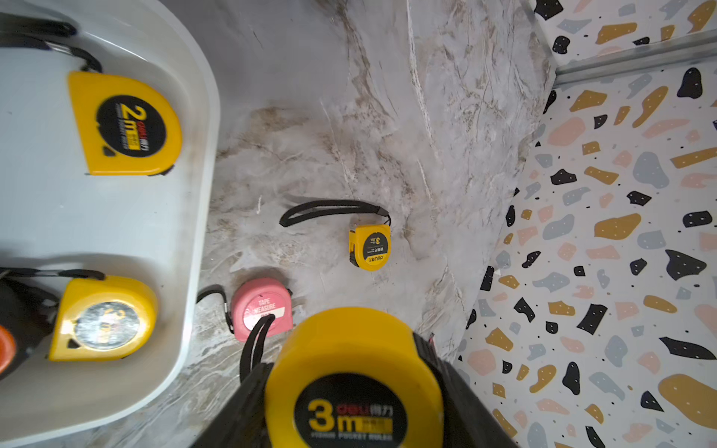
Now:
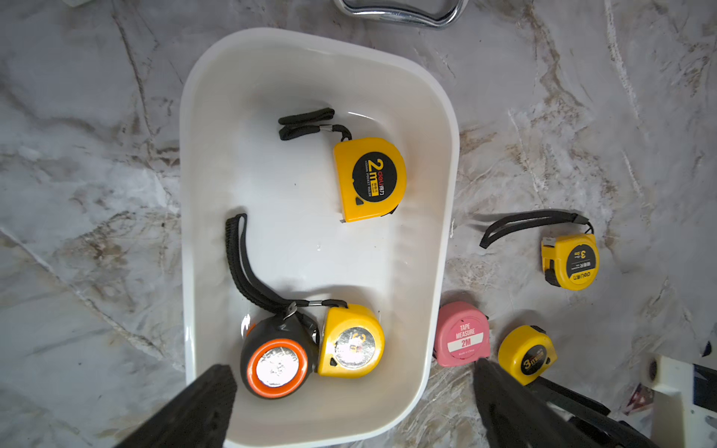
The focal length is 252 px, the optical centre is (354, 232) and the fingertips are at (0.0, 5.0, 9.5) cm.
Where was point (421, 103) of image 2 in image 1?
[176, 50]
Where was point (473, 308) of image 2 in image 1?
[276, 284]
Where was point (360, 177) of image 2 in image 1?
[109, 122]
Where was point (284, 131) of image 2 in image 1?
out of view
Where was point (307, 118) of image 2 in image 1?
[14, 23]
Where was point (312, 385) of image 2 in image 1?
[40, 372]
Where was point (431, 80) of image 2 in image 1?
[173, 20]
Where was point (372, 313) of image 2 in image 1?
[148, 287]
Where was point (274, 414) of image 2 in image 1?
out of view
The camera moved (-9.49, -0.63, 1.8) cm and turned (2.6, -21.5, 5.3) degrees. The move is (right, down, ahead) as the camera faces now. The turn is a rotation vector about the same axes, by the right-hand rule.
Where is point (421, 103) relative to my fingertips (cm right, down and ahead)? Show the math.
Match in image 1: (176, 50)
Lens distortion: small
With the camera's turn undone = (176, 50) rotated by (-2.6, 21.5, -5.3) degrees = (283, 105)
Disparity in x = 283 - 421 = -138 px
Pixels from centre = 283 - 354 = -71 px
Depth = (focal length * move right - pixels from centre * move ahead) / disparity = (252 * (-9.49) - (-71) * 1.8) / (-138) = (-2391.48 - (-127.8)) / (-138) = -2263.68 / (-138) = 16.4 cm
Right of the camera ≈ 4.4 cm
Down from the camera ≈ -7.9 cm
Offset = (right, down, depth) - fingertips = (4.4, -7.9, 16.4) - (0.0, 5.0, 9.5) = (4.4, -12.9, 6.9) cm
Would closing now pinch that exact spot? no
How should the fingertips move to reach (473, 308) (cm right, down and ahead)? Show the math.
Match in image 1: (276, 284)
Lens distortion: small
With the camera's turn undone = (276, 284) rotated by (-2.6, 21.5, -5.3) degrees = (378, 296)
Disparity in x = 378 - 473 = -95 px
Pixels from centre = 378 - 354 = 24 px
Depth = (focal length * move right - pixels from centre * move ahead) / disparity = (252 * (-9.49) - 24 * 1.8) / (-95) = (-2391.48 - 43.2) / (-95) = -2434.68 / (-95) = 25.6 cm
Right of the camera ≈ 12.2 cm
Down from the camera ≈ 7.2 cm
Offset = (right, down, depth) - fingertips = (12.2, 7.2, 25.6) - (0.0, 5.0, 9.5) = (12.2, 2.2, 16.1) cm
Would closing now pinch that exact spot? no
